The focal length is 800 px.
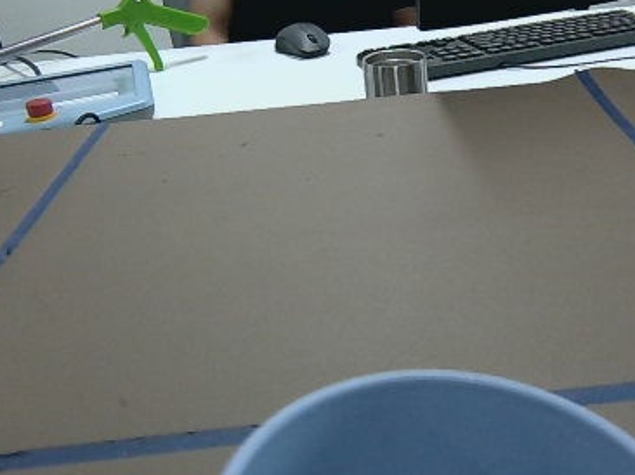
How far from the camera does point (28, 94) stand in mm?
1064

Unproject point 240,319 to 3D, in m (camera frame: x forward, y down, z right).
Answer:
(0.389, 0.039, -0.036)

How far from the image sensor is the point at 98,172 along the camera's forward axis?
1.923 ft

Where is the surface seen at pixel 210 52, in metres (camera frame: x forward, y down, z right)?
(1.288, -0.295, -0.169)

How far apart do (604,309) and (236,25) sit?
48.95 inches

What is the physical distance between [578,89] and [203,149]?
30.3 centimetres

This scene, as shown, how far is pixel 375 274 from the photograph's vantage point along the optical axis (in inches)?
16.12

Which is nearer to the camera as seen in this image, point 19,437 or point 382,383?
point 382,383

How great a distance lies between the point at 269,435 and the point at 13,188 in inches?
17.60

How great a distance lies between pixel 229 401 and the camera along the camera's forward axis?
334mm

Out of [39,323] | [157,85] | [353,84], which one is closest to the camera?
[39,323]

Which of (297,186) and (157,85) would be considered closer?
(297,186)

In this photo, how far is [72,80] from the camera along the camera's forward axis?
110.3cm

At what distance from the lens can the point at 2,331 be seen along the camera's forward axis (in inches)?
15.99

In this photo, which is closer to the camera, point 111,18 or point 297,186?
point 297,186

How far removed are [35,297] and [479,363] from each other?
0.771ft

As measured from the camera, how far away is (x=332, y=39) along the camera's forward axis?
1.298 metres

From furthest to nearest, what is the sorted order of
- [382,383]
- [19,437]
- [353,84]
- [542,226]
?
[353,84]
[542,226]
[19,437]
[382,383]

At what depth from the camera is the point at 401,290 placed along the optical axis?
393mm

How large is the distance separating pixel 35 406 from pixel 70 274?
0.114 meters

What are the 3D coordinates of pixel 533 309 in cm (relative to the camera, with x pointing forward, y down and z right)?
(36.4, 3.3, 9.9)

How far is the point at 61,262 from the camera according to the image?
1.521ft

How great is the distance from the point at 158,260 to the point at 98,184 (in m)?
0.139
